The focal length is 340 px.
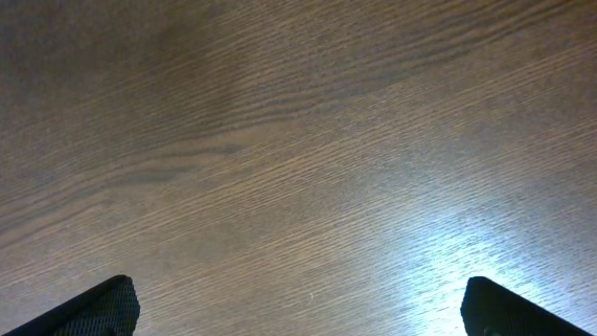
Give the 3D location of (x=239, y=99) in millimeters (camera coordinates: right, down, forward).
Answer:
(-40, -46, 231)

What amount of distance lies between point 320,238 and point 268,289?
0.054m

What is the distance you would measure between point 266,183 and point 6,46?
20.0cm

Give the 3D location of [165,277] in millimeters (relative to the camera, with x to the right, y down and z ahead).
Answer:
(-97, 80, 246)

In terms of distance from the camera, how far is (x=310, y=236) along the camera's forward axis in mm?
241

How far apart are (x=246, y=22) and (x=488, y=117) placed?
17.7cm

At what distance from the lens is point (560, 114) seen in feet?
0.756

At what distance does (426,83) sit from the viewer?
0.229 meters

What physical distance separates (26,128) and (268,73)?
0.174 m

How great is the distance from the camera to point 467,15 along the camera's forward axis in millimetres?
224

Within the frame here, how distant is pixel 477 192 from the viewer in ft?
0.776

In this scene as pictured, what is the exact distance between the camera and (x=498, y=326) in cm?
7.8

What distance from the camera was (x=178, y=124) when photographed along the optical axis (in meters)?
0.233

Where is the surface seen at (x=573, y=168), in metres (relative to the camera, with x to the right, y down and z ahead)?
(0.192, 0.000, 0.234)

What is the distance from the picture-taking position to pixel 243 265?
0.801ft

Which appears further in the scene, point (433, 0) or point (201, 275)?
point (201, 275)

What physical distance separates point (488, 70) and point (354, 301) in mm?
186

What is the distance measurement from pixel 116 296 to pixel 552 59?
0.918 feet

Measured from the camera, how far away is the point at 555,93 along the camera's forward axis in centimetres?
22.9
